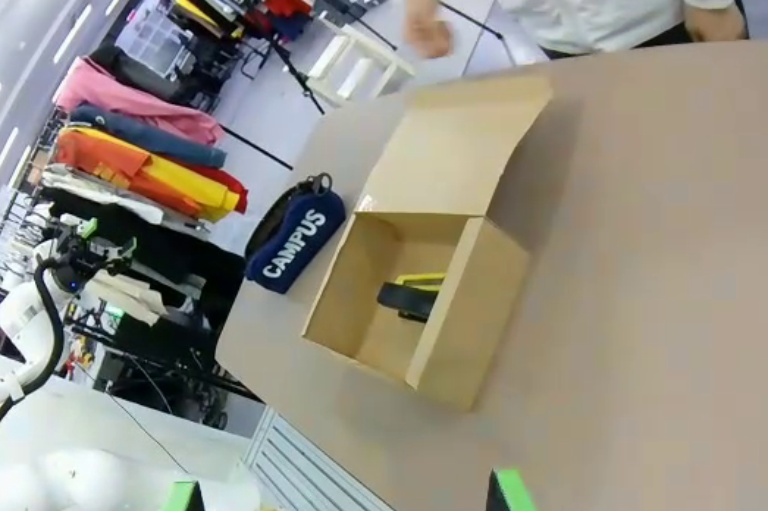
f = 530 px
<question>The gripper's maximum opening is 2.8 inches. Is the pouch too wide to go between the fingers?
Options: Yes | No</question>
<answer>Yes</answer>
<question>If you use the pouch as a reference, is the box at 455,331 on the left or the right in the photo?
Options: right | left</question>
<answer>right</answer>
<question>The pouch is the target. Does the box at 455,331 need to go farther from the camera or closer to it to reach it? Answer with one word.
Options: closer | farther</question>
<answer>farther</answer>
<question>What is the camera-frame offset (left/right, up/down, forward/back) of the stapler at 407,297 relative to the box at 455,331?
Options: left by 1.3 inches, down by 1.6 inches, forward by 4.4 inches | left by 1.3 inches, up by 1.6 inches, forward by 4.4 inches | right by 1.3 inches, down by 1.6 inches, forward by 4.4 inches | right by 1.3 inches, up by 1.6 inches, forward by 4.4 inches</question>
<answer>left by 1.3 inches, up by 1.6 inches, forward by 4.4 inches</answer>
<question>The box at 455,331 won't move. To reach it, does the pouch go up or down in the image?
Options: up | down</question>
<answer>down</answer>
